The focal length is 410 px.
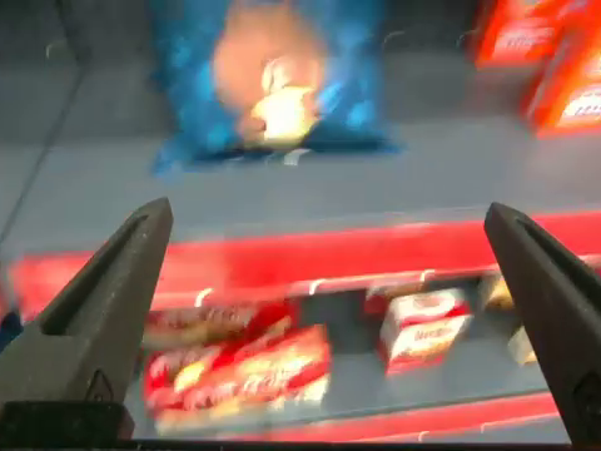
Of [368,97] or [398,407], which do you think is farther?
[398,407]

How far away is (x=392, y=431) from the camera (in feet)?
1.774

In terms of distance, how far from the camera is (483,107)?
1.363 ft

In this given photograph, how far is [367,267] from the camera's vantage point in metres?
0.295

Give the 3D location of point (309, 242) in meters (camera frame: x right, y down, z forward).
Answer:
(0.007, 0.012, 0.292)

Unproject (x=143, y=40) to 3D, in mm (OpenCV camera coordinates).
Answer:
(-181, -213, 471)

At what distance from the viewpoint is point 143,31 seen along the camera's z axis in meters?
0.465

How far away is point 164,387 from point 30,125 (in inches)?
12.57

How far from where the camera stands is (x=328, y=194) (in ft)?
1.081

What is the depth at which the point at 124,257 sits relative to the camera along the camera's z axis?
94mm

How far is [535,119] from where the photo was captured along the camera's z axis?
1.252ft

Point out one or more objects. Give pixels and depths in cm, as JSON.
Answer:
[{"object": "blue bag", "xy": [267, 82], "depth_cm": 33.0}]

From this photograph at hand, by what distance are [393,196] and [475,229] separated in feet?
0.215

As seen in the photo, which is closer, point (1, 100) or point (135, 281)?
point (135, 281)

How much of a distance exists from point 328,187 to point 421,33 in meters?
0.277

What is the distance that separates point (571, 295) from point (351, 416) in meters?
0.520

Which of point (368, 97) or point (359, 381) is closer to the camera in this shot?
point (368, 97)

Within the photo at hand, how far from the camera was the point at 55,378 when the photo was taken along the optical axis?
0.065 metres
